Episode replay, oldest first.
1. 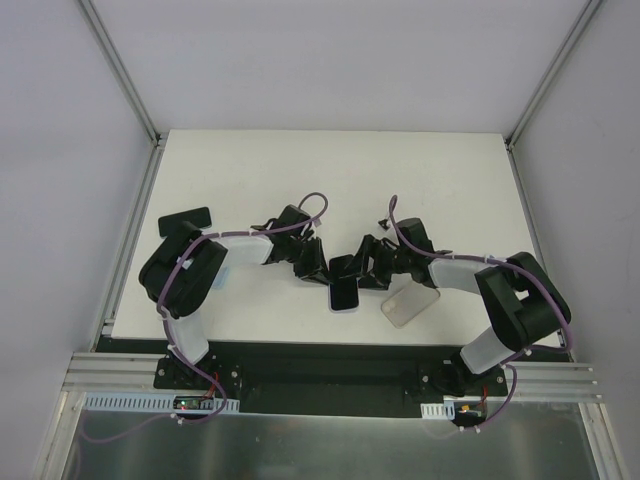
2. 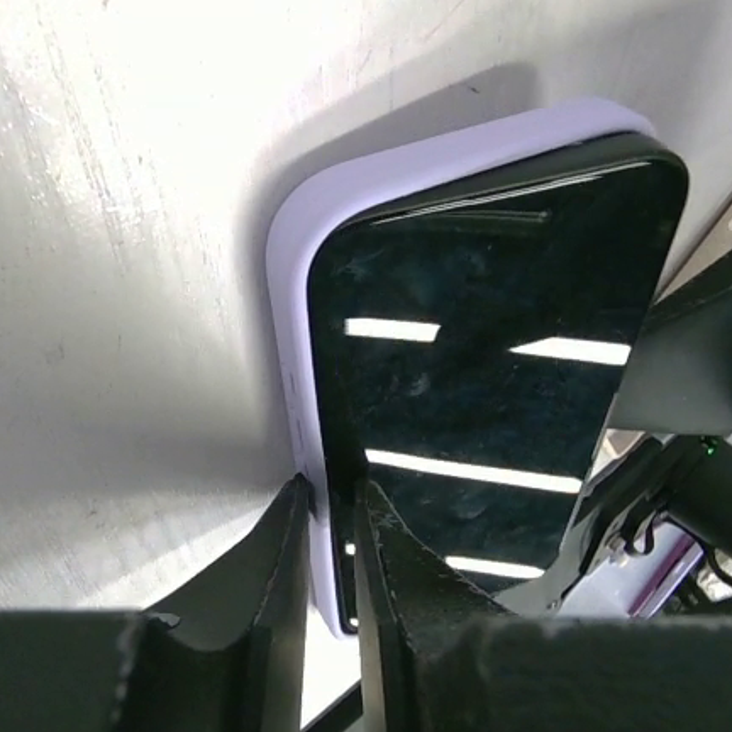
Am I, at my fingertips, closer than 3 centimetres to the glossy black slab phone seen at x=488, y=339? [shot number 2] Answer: No.
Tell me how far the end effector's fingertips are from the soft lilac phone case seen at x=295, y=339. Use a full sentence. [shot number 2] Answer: The soft lilac phone case seen at x=295, y=339 lies roughly 4.8 centimetres from the fingertips.
